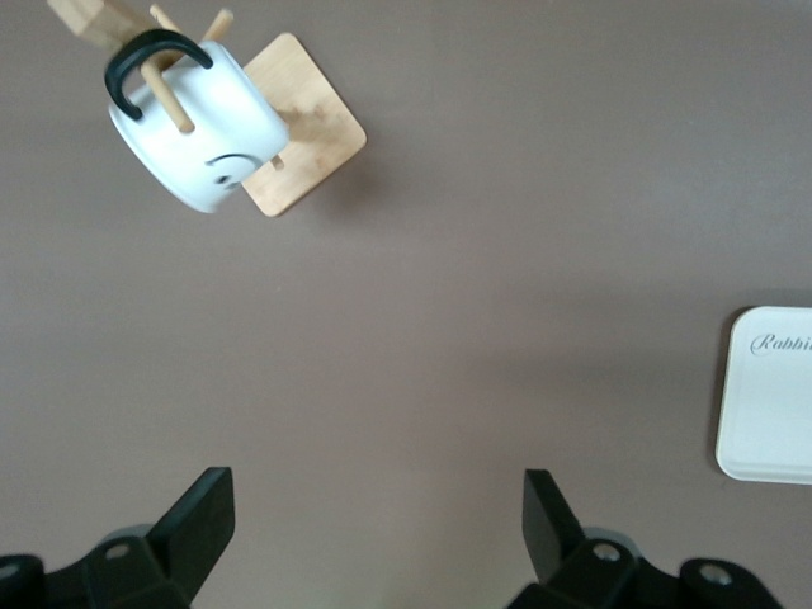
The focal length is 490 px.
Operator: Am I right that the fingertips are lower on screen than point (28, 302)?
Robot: yes
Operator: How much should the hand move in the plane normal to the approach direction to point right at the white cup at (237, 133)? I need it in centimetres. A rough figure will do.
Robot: 11cm left, 17cm up
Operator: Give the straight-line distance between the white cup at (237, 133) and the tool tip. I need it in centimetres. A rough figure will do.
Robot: 27cm
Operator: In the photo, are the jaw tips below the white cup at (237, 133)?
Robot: yes
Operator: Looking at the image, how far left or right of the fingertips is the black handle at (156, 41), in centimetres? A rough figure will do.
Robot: 14cm left
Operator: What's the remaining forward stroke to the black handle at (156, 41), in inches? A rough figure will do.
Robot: 6in
